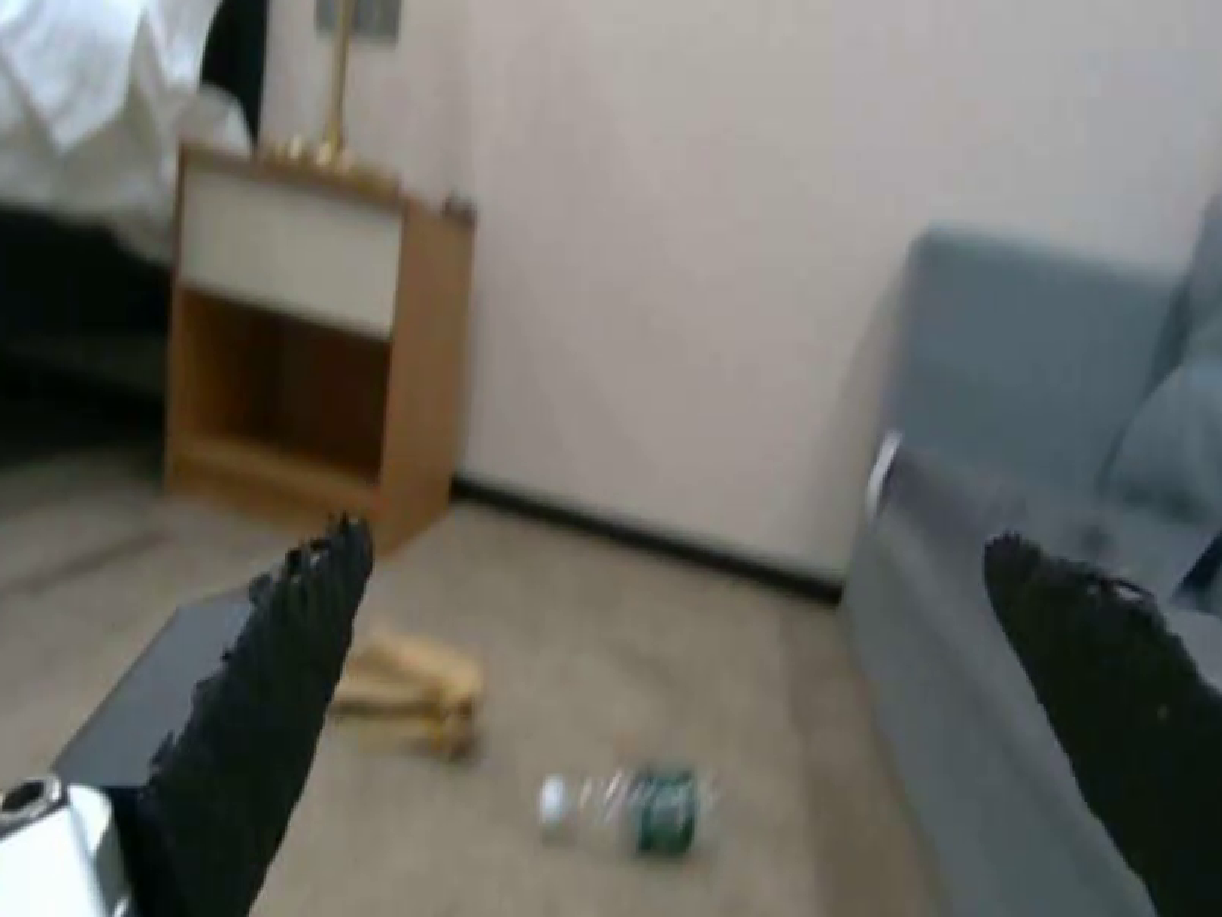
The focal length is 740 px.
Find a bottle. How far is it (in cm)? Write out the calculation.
Pixel: (630, 803)
Edges: (536, 812), (700, 812)
Apparent span = 700 - 536 = 164 px
Real span ~ 16.0 cm
Distance from the camera = focal length * real span / apparent span = 740 * 16.0 / 164 = 72.2 cm
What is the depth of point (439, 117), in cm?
148.1
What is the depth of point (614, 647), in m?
1.124
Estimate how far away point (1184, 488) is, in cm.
106.4
